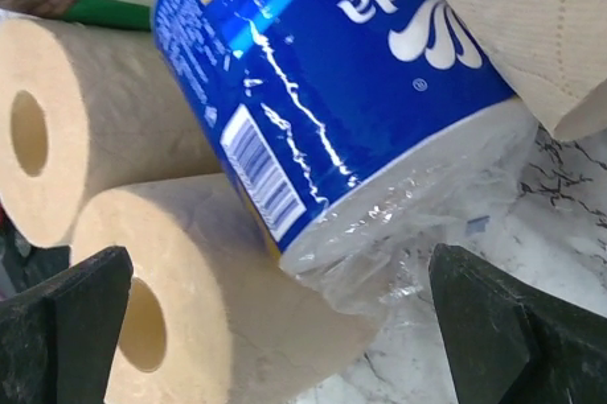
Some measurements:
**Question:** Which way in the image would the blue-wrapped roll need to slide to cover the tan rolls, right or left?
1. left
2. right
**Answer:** 1

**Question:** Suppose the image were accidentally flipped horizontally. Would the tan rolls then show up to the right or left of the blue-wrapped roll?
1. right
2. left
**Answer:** 1

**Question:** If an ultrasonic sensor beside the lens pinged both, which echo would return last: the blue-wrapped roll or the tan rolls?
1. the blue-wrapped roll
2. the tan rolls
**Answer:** 2

